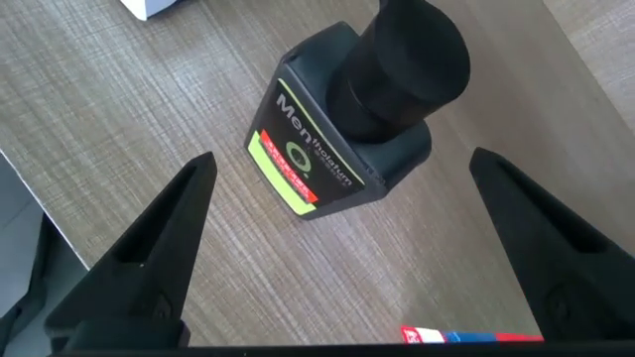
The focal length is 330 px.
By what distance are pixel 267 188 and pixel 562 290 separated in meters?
0.160

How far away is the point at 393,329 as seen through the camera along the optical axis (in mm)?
214

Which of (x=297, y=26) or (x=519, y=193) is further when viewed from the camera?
(x=297, y=26)

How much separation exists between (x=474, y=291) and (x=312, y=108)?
20.8 cm

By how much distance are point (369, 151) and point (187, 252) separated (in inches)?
2.67

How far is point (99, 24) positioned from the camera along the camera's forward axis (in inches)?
7.65

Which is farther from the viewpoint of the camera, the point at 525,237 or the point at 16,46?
the point at 16,46

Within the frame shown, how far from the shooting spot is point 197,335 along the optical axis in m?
0.176

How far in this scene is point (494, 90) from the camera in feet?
0.982

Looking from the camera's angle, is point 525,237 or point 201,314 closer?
point 525,237

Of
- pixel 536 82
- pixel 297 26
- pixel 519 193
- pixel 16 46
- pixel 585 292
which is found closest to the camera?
pixel 585 292

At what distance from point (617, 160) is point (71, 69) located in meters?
0.499

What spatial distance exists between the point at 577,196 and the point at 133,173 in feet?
1.252

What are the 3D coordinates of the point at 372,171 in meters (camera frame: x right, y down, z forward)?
(0.020, -0.002, 0.115)

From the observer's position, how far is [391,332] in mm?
213

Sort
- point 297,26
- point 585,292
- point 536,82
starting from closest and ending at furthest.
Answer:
point 585,292, point 297,26, point 536,82

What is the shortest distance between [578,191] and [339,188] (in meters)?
0.306

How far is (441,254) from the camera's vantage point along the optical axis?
0.786 ft

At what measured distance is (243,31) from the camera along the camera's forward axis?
0.737ft

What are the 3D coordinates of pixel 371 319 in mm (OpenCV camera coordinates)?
(36, 94, 210)

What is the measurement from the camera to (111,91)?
0.618ft

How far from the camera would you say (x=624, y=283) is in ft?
0.216

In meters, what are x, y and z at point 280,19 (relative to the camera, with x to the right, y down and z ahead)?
(-0.026, -0.114, 0.236)
